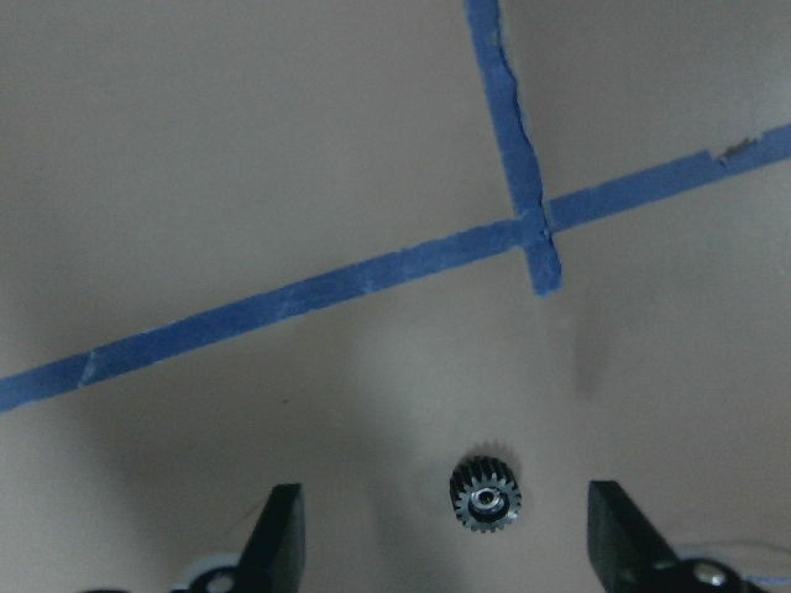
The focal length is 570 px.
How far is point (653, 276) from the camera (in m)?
0.18
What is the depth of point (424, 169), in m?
0.16
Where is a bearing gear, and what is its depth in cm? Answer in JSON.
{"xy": [485, 491], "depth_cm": 18.5}
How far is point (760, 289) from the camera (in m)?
0.18
